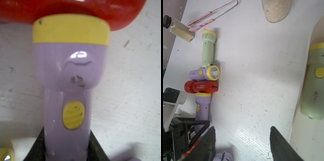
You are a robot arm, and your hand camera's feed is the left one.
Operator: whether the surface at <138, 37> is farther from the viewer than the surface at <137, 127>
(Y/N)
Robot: N
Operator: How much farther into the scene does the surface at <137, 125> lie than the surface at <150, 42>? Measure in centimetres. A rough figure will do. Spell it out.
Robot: Three centimetres
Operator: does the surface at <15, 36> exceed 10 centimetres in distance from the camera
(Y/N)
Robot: N
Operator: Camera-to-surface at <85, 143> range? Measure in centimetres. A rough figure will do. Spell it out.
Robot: Seven centimetres
